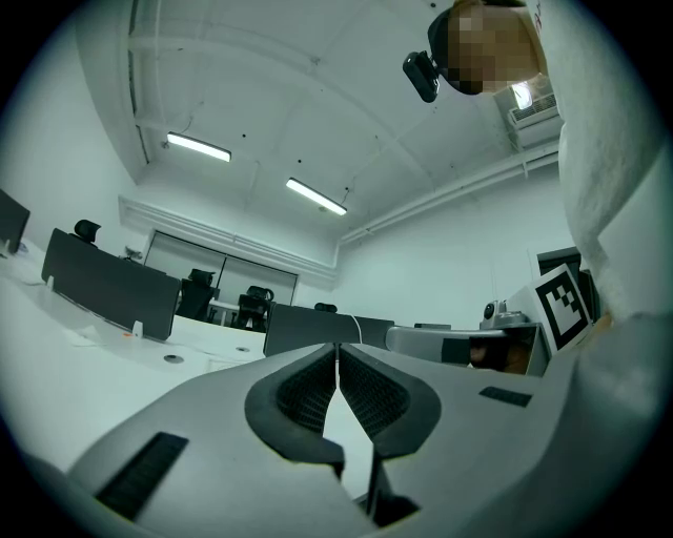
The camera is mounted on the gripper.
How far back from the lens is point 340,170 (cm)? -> 261.9 centimeters.
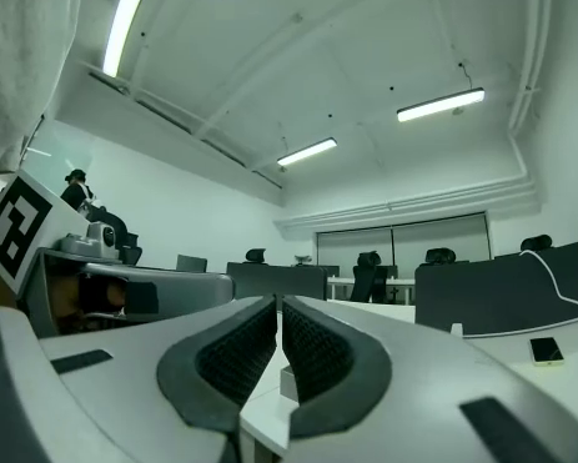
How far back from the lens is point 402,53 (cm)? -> 150.4 centimeters.
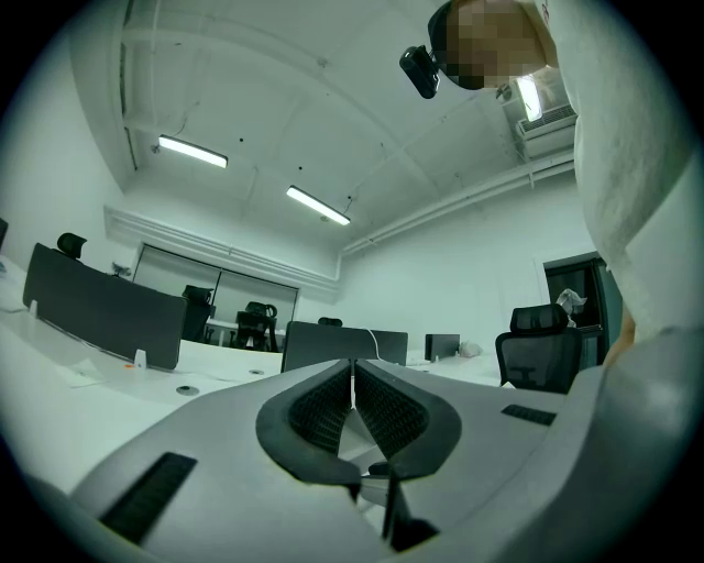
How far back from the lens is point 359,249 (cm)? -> 375.0 centimeters.
